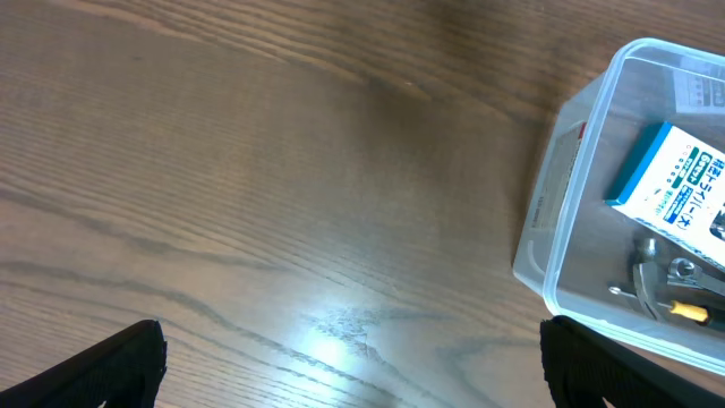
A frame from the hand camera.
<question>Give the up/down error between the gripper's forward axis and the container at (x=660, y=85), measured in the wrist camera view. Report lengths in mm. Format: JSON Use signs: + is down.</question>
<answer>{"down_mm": -33}</answer>
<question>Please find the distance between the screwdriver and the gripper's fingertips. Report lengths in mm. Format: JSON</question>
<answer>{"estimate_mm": 362}</answer>
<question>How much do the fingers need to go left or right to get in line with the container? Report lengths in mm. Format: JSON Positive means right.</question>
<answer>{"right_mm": 221}</answer>
